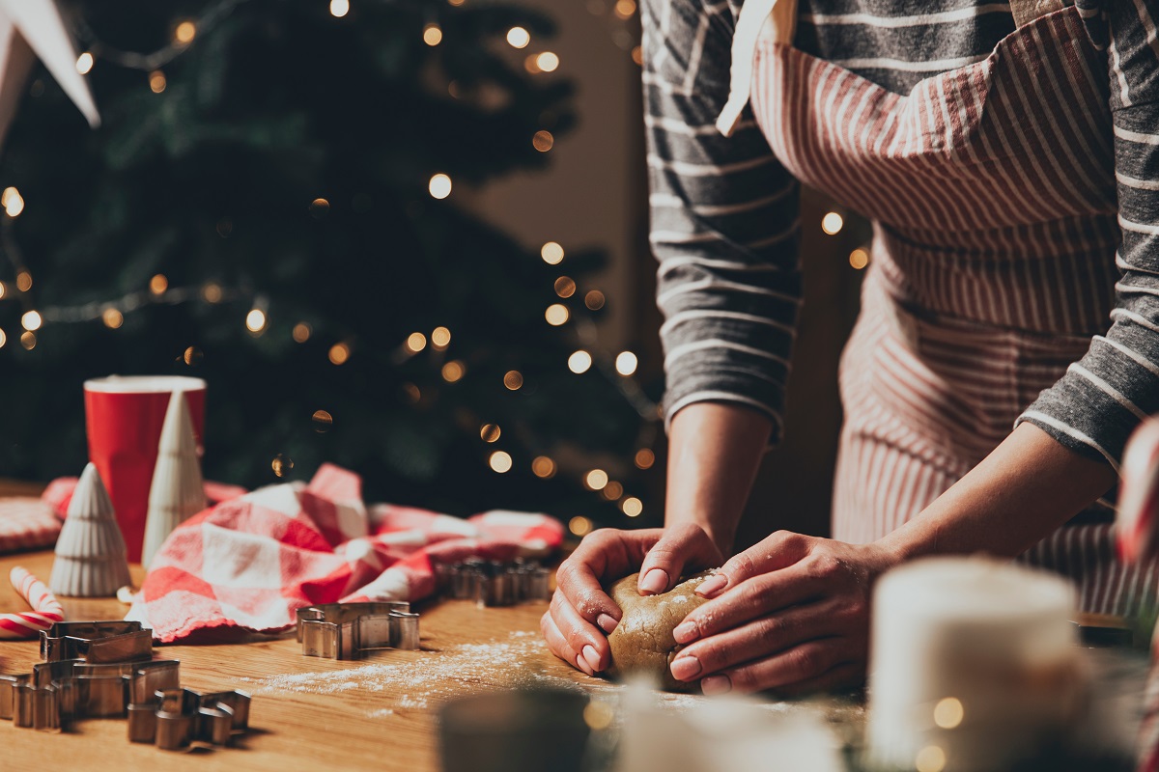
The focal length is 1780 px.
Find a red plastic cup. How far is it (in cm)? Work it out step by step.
Location: (133, 440)
Edge pixels: (128, 558), (143, 375)
Apparent size = √((143 - 128)² + (558 - 375)²) = 184 px
Physical size ≈ 13.7 cm
Distance from the camera = focal length × physical size / apparent size = 1780 × 13.7 / 184 = 132.5 cm
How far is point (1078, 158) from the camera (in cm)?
116.3
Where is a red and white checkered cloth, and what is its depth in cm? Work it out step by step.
Location: (313, 558)
Edge pixels: (143, 586), (552, 520)
Apparent size = √((552 - 143)² + (586 - 520)²) = 414 px
Physical size ≈ 28.5 cm
Distance from the camera = focal length × physical size / apparent size = 1780 × 28.5 / 414 = 122.5 cm
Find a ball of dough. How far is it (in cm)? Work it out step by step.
Location: (650, 628)
Edge pixels: (636, 674), (684, 580)
Apparent size = √((684 - 636)² + (674 - 580)²) = 106 px
Physical size ≈ 6.3 cm
Distance from the camera = focal length × physical size / apparent size = 1780 × 6.3 / 106 = 105.8 cm
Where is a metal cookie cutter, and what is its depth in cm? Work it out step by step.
Location: (355, 628)
Edge pixels: (297, 632), (417, 625)
Apparent size = √((417 - 297)² + (632 - 625)²) = 120 px
Physical size ≈ 7.5 cm
Distance from the camera = focal length × physical size / apparent size = 1780 × 7.5 / 120 = 111.2 cm
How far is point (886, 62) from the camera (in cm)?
123.2
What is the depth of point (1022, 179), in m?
1.189
